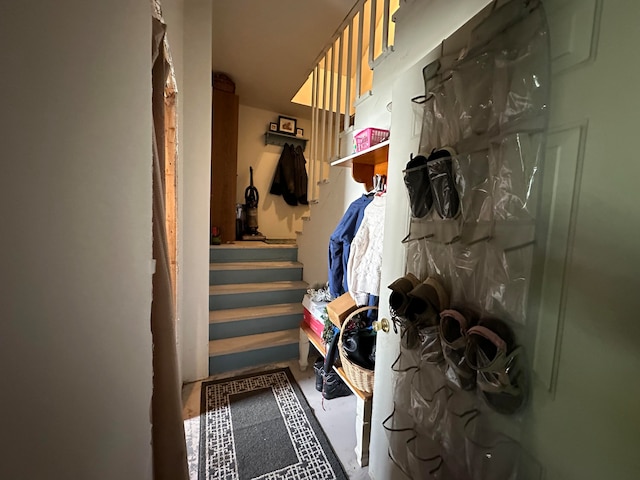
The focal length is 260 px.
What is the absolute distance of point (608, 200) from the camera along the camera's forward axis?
444mm

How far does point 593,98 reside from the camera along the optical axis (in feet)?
1.53

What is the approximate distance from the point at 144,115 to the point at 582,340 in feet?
3.43

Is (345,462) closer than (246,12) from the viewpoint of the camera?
Yes

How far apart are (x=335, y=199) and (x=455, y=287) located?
160 centimetres

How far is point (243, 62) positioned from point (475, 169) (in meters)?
2.86

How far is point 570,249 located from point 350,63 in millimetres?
2132

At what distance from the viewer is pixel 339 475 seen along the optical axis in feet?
4.26

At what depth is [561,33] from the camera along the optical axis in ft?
1.69

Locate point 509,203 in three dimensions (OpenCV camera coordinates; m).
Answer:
(0.44, -0.08, 0.59)

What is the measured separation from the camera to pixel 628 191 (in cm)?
42

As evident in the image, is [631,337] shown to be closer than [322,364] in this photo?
Yes

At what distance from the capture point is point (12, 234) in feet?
0.88

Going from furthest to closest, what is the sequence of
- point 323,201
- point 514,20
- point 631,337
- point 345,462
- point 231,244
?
1. point 231,244
2. point 323,201
3. point 345,462
4. point 514,20
5. point 631,337

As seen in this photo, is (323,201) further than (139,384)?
Yes

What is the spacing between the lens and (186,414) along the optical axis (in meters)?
1.63

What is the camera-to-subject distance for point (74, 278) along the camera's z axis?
1.22 feet

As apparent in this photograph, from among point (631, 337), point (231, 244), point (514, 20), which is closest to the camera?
point (631, 337)

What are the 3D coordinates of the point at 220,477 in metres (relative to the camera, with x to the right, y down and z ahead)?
(-0.49, 1.17, 1.26)

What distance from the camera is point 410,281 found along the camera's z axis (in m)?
0.87

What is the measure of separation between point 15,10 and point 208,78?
1.91 m

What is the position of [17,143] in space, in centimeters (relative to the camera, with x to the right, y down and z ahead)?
(-32, -10, 27)

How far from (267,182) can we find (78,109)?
3.66 meters
